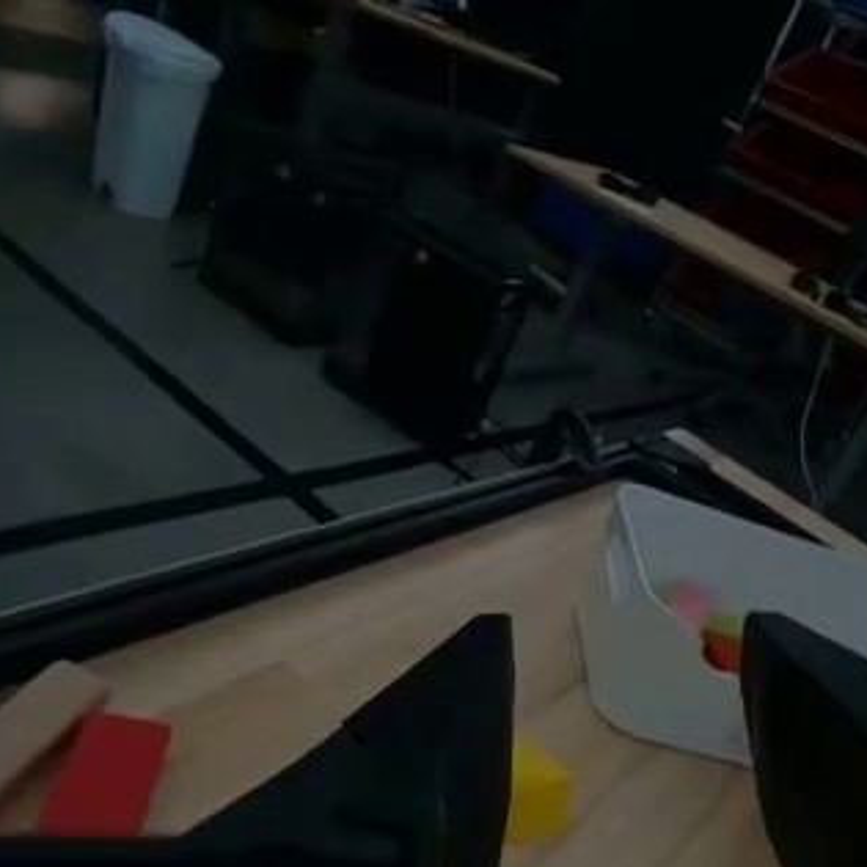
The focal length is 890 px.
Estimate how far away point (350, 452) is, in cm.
247.8
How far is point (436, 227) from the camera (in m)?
2.710
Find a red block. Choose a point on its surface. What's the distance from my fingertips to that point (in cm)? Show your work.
Where the fingertips would meet: pixel (633, 659), depth ≈ 11.0 cm
Red block: pixel (100, 794), depth ≈ 30.4 cm
Forward = object depth − fingertip depth = 30.4 − 11.0 = 19.4 cm
Right of the fingertips ≈ -16.5 cm
Down from the fingertips ≈ 8.1 cm
Total distance = √(forward² + right² + down²) = √(19.4² + (-16.5)² + 8.1²) = 26.7 cm
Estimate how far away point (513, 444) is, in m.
2.838
